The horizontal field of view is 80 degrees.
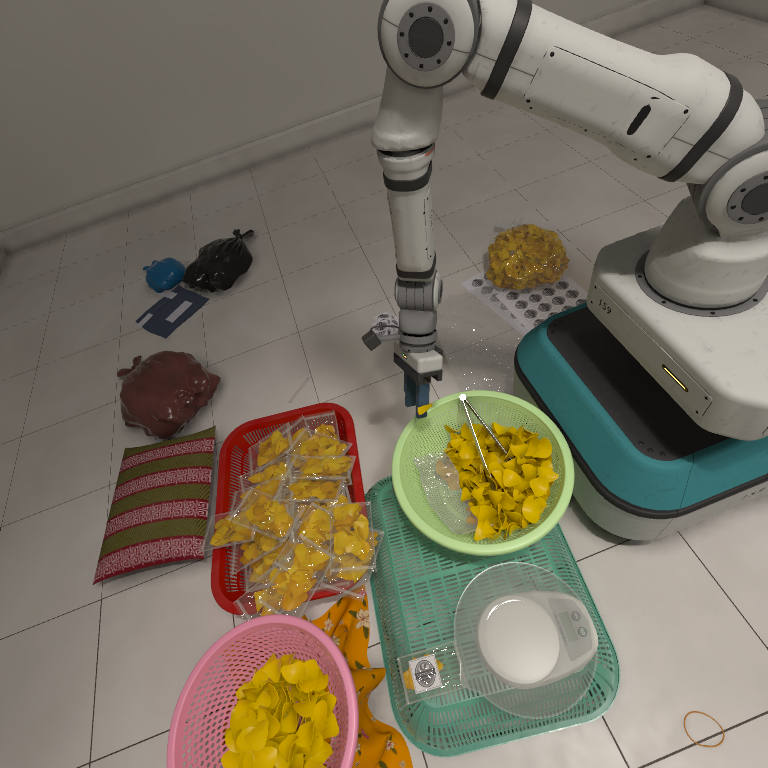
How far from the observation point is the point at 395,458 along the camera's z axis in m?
0.871

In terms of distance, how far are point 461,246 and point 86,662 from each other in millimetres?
1481

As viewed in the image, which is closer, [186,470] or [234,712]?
[234,712]

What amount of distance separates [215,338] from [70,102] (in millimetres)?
1211

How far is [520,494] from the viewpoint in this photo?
820 millimetres

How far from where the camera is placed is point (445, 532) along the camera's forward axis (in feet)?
2.657

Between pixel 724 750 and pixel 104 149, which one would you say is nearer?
pixel 724 750

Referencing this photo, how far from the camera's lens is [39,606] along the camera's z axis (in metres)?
1.049

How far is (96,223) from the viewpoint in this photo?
6.944ft

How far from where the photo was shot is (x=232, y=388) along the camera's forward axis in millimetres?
1336

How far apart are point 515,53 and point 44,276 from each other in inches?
84.97

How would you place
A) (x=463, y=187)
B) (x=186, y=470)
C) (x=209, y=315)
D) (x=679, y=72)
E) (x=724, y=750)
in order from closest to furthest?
1. (x=679, y=72)
2. (x=724, y=750)
3. (x=186, y=470)
4. (x=209, y=315)
5. (x=463, y=187)

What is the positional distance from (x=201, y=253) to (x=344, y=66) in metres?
1.087

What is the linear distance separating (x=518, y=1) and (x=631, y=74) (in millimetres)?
132

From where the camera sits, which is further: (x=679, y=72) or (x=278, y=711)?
(x=278, y=711)

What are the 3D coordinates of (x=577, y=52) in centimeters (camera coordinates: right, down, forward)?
(18.9, -32.4, 44.3)

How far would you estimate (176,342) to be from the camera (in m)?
1.507

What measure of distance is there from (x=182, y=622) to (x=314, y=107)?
2.080 m

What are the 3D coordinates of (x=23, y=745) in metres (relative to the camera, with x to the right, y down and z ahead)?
(-0.704, 0.705, 0.886)

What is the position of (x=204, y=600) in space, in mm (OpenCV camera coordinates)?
(-389, 470, 985)

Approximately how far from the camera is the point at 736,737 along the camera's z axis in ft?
2.304

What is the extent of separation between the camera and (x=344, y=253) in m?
1.617

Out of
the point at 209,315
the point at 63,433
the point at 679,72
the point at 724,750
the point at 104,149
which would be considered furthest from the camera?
the point at 104,149
